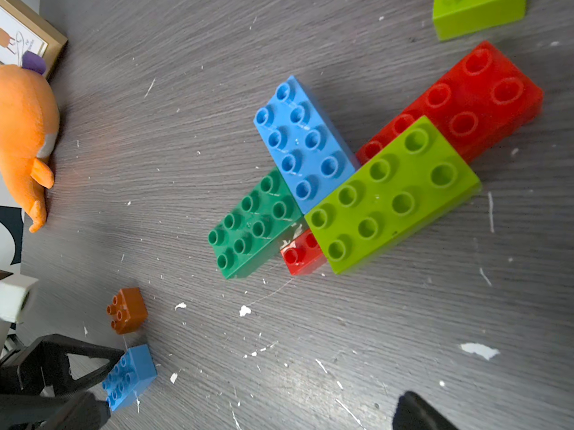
If the photo were cut vertically halfway between the lime brick @ 418,180 and the orange plush, would the lime brick @ 418,180 be on the right or left piece?
1) right
2) left
1) right
If you sort the orange plush and the orange square brick @ 126,309 by negative x ascending, which is at index 0, the orange square brick @ 126,309 or the orange plush?
1) the orange plush
2) the orange square brick
2) the orange square brick
Suppose the lime brick @ 418,180 and the orange square brick @ 126,309 were shifted, keeping their distances from the camera, so it looked straight through both. Which would be at the back, the orange square brick @ 126,309 or the lime brick @ 418,180?
1) the lime brick
2) the orange square brick
2) the orange square brick
Listing them left to right as the camera sees them, which should I name first, the lime brick @ 418,180 or the orange square brick @ 126,309?
1) the orange square brick
2) the lime brick
1) the orange square brick
In a nearest-first ordering of the orange plush and the lime brick @ 418,180 by distance from the camera, would placing the lime brick @ 418,180 first be correct or wrong?
1) correct
2) wrong
1) correct
Discarding the one that sits higher in the picture, which of the orange square brick @ 126,309 or the lime brick @ 418,180 is kept?
1) the lime brick
2) the orange square brick
2) the orange square brick
